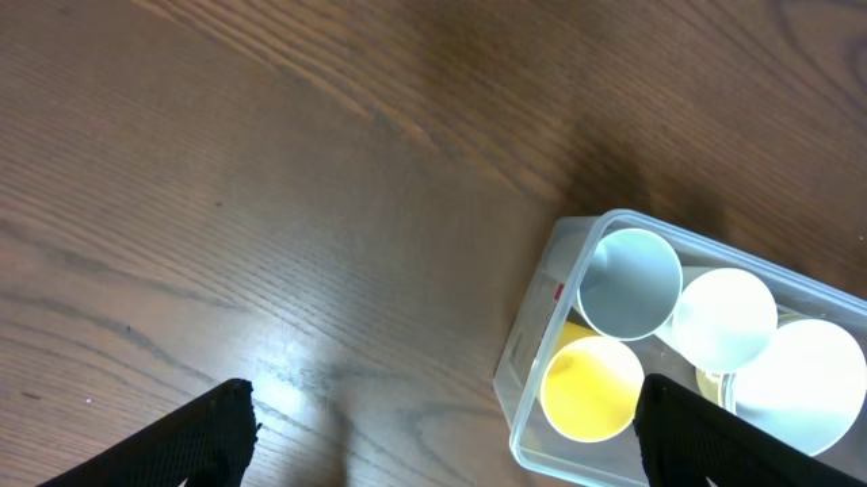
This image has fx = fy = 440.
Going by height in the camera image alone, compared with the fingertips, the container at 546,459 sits lower.
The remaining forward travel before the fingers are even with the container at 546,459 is 137mm.
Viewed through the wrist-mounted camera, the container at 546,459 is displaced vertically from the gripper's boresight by 196mm down.
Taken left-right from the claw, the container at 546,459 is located 76mm to the right.
